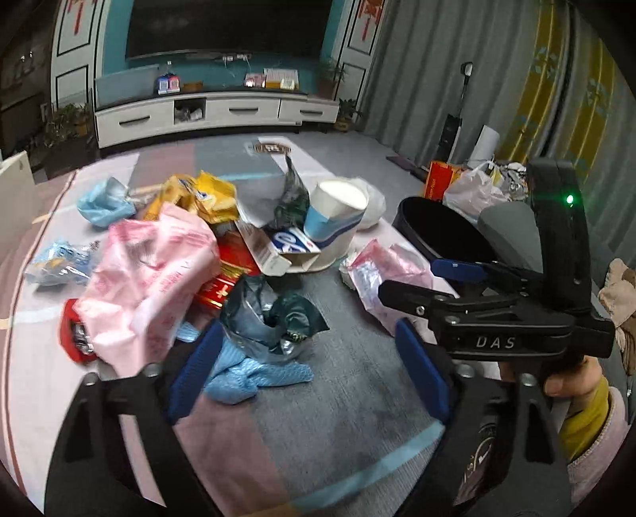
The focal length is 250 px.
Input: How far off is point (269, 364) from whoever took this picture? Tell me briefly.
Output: The depth of point (269, 364) is 15.6 cm.
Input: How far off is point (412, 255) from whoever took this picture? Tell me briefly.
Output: The depth of point (412, 255) is 21.7 cm.
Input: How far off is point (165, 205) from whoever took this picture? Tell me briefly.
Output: The depth of point (165, 205) is 16.2 cm.
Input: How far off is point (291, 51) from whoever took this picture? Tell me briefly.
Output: The depth of point (291, 51) is 158.4 cm.
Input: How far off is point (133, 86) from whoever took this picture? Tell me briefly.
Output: The depth of point (133, 86) is 106.4 cm.
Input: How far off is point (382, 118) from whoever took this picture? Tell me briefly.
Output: The depth of point (382, 118) is 228.4 cm.
